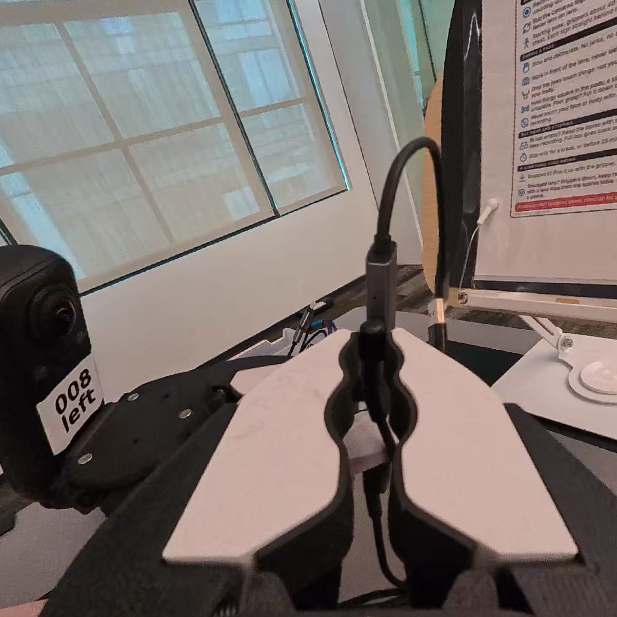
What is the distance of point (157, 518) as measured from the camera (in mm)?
71

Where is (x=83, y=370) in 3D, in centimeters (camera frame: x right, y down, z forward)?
(-9.6, 3.0, 20.0)

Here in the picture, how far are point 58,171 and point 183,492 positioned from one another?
302.1cm

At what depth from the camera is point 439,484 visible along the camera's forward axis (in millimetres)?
69

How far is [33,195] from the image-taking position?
2.63m

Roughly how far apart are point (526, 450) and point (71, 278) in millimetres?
180

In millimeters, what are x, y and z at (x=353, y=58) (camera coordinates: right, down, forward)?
(387, -1809, 3286)

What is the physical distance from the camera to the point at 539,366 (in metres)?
0.46

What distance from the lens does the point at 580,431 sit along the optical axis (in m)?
0.35

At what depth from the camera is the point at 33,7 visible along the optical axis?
2.62 meters

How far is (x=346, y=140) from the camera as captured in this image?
11.645ft

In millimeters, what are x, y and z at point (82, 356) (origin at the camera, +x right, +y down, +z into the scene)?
(-96, 24, 199)

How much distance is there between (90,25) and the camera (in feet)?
9.02

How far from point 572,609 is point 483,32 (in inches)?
17.27

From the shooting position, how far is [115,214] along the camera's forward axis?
2.82 metres

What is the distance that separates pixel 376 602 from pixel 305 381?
0.28 m
